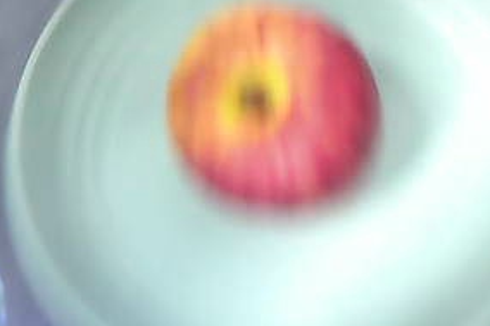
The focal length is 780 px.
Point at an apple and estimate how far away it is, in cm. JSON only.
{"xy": [273, 97], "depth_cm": 23.0}
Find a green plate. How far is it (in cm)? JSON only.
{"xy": [335, 319], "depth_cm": 27.2}
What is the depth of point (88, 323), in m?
0.283
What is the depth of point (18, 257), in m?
0.293
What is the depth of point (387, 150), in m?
0.291
